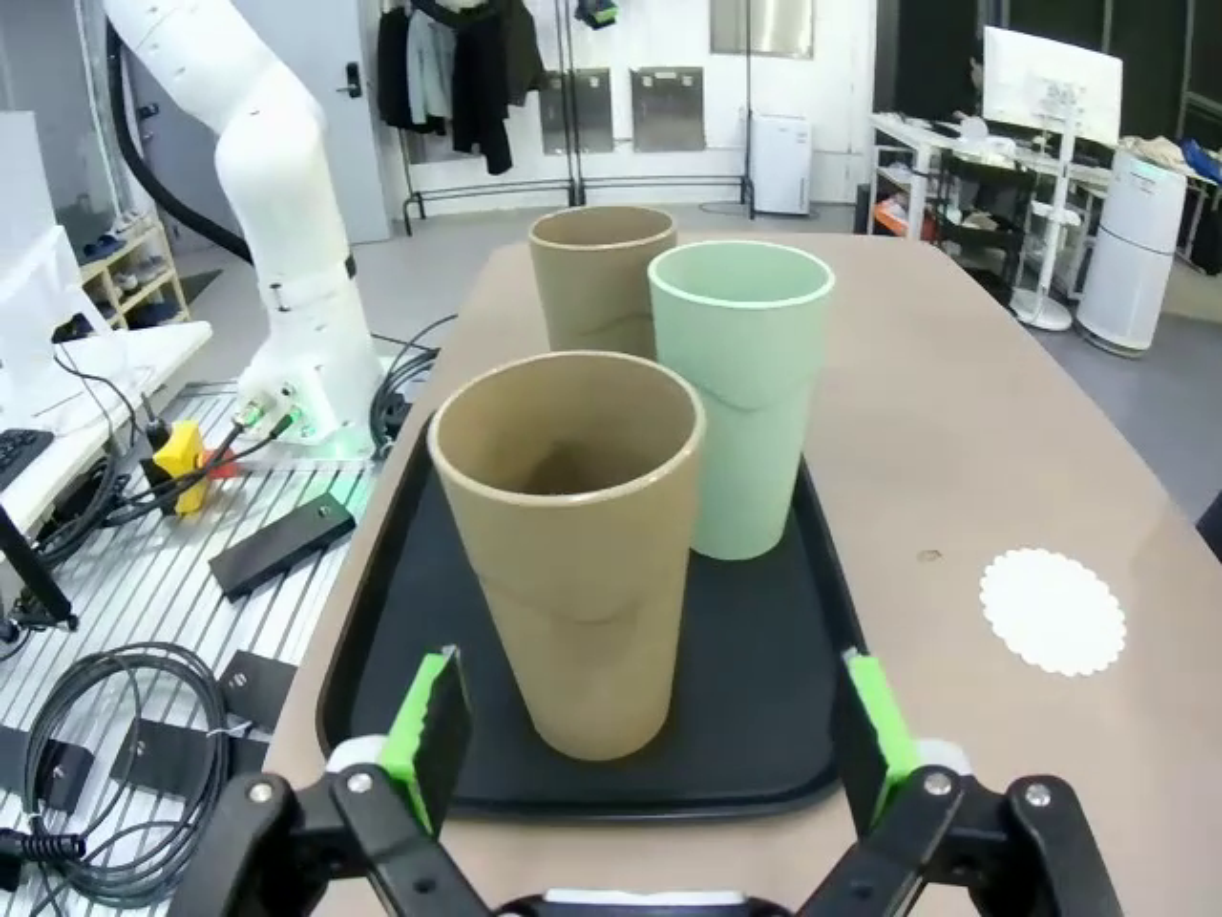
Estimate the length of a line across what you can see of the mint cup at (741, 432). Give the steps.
Real size ≈ 17.3 cm
Edges: (741, 241), (741, 558)
Apparent size = 558 - 241 = 317 px
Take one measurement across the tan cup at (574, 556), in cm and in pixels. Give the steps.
Real size ≈ 7.4 cm
Edges: (483, 589), (695, 513)
Apparent size = √((695 - 483)² + (589 - 513)²) = 225 px
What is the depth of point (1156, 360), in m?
2.405
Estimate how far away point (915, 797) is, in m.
0.085
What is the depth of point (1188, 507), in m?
1.644
